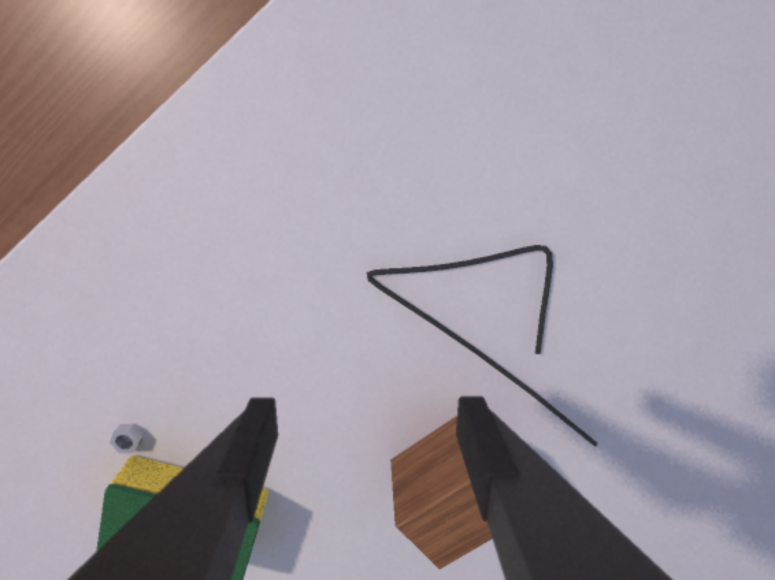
fingertip-to-block at x=437, y=498 displacement (mm; positive means right and down and forward) ... (37, 103, 87)
the nut horizontal side vs hand ... left
gap fingertips the surface at x=385, y=118 (mm) ... 166
